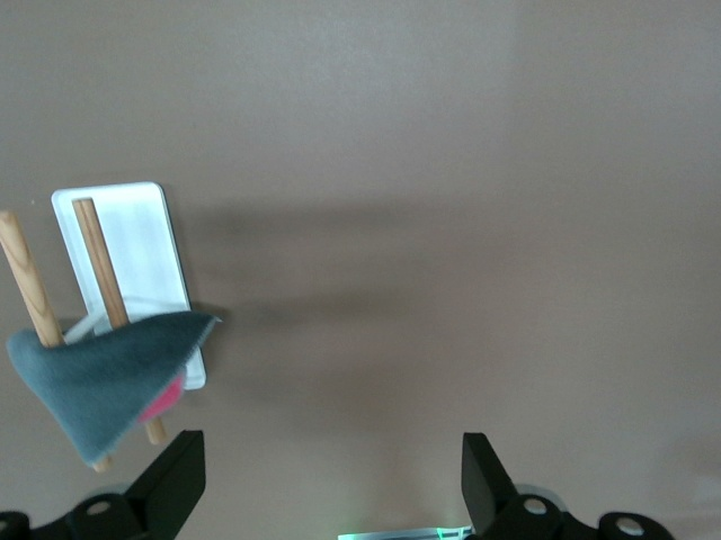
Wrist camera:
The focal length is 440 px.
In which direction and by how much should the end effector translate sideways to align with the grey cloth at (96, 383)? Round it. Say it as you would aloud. Left eight inches.
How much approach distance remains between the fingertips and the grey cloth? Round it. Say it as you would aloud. Eight inches.
